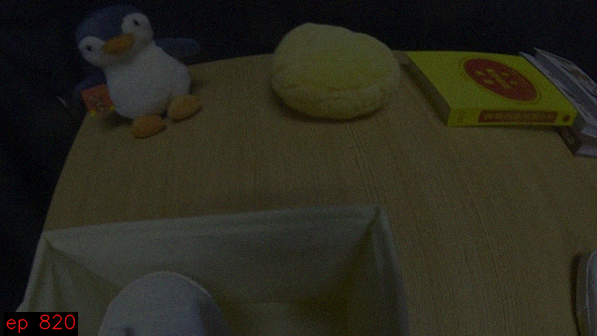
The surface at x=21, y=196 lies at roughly 589 mm from the camera.
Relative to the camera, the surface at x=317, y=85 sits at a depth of 367 mm.
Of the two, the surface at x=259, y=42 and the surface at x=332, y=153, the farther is the surface at x=259, y=42.
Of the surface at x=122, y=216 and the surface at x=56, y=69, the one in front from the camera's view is the surface at x=122, y=216.
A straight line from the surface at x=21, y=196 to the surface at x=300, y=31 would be 724 mm long.
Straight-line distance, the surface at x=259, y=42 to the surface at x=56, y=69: 460 mm.
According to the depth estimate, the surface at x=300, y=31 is 396 mm from the camera.
